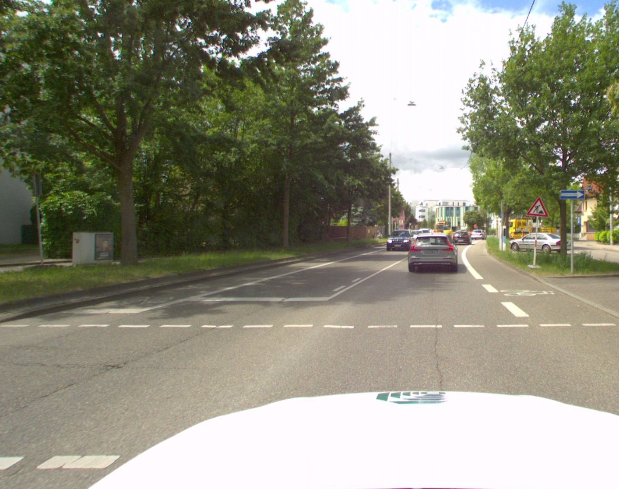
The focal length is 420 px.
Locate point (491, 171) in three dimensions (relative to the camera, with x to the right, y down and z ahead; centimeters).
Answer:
(1715, -674, 3714)

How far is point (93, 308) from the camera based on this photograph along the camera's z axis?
10.2 m

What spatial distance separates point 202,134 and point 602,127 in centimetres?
1452

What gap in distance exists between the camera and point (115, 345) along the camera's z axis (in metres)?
6.74

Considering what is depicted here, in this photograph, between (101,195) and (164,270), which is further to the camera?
(101,195)

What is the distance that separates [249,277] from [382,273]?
462 centimetres

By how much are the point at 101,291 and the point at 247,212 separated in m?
18.1

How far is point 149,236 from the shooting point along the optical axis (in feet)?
75.2

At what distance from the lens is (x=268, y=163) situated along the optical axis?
1145 inches

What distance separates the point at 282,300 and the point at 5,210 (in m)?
26.0

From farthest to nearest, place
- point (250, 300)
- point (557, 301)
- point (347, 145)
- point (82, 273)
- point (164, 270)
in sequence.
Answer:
point (347, 145)
point (164, 270)
point (82, 273)
point (250, 300)
point (557, 301)

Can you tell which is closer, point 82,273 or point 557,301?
point 557,301

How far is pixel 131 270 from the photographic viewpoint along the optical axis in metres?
14.2

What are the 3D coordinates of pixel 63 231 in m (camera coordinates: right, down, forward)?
(-10.04, -0.60, 20.96)

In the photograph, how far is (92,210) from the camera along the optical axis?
2068 cm

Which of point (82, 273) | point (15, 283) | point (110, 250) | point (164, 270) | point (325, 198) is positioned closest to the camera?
point (15, 283)

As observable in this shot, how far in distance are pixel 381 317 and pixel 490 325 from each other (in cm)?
197

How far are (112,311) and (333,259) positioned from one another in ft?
48.4

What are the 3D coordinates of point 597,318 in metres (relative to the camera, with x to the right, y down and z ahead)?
(4.89, 1.27, 6.39)

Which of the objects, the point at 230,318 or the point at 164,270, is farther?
the point at 164,270

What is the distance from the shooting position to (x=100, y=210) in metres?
20.8

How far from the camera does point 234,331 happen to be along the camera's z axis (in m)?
7.19

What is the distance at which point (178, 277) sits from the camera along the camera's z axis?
14083 millimetres
